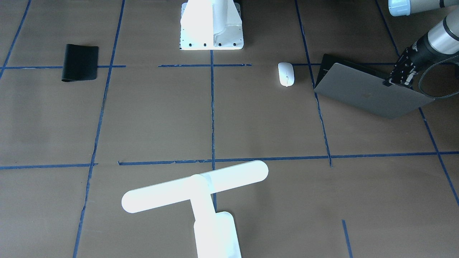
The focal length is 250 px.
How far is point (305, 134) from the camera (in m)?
0.89
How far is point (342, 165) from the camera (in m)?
0.85
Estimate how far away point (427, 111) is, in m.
0.96
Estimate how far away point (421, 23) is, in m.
1.15
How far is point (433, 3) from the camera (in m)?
0.57
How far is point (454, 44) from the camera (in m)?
0.52
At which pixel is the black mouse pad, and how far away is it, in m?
(80, 62), 0.969 m
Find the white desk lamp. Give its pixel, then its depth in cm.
(215, 234), 42.0 cm
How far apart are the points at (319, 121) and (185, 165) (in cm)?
51.3
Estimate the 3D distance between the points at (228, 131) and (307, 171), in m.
0.30
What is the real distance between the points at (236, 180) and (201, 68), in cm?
63.6
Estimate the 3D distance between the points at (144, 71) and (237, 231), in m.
0.68
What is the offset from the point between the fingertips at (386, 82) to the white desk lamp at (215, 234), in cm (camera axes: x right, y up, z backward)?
-48.2, -31.9, 30.8
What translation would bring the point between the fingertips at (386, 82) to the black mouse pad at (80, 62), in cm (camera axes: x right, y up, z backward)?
-104.4, 12.5, -24.1
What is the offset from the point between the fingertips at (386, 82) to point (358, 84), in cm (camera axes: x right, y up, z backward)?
-5.4, 0.5, -5.5
